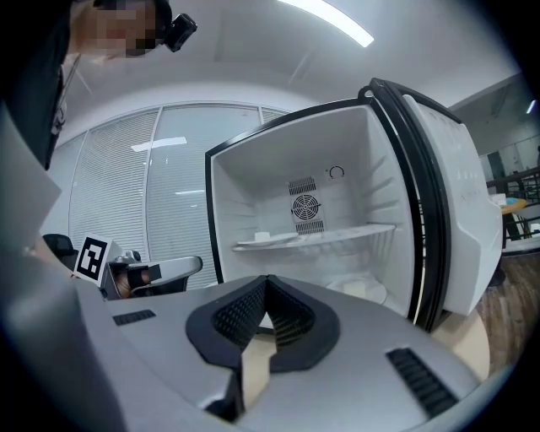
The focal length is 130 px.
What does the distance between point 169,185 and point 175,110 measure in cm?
90.1

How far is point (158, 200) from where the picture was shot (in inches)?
32.11

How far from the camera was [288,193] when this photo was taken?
432mm

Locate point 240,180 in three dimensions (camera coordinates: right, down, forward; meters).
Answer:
(-0.095, -0.108, 0.387)

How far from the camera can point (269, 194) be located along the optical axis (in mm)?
455

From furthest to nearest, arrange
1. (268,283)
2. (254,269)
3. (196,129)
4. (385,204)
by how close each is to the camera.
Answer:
1. (196,129)
2. (254,269)
3. (385,204)
4. (268,283)

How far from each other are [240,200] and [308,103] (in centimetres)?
219.5

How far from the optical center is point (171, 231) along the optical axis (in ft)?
2.710

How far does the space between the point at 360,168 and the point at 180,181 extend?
115.8 cm

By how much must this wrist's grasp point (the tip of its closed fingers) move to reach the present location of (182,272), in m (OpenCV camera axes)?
(-0.113, 0.027, 0.040)

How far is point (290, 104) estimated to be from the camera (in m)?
1.445

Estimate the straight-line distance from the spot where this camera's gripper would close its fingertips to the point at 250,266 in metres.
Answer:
0.271

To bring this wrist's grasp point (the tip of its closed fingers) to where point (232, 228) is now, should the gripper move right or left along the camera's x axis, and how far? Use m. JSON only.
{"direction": "left", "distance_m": 0.091}

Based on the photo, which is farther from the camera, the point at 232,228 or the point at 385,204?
the point at 232,228

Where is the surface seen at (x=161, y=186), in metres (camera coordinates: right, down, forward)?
(-0.879, -0.223, 0.838)

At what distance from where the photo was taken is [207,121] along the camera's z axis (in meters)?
1.047

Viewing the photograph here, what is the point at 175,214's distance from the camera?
853mm

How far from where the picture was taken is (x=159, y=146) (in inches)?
33.88

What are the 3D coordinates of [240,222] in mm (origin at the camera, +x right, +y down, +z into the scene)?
(-86, 23, 357)

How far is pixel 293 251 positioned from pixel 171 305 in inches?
15.75

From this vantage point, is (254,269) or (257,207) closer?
(254,269)

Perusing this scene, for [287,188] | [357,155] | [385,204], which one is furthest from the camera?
[287,188]

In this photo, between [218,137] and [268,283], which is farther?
[218,137]

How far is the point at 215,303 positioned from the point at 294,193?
1.312 ft

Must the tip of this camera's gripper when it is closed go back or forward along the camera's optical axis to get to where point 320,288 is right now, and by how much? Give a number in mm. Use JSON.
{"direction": "back", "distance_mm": 26}

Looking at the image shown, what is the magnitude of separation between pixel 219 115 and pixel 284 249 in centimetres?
147.2

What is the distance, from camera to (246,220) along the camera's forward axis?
0.392 m
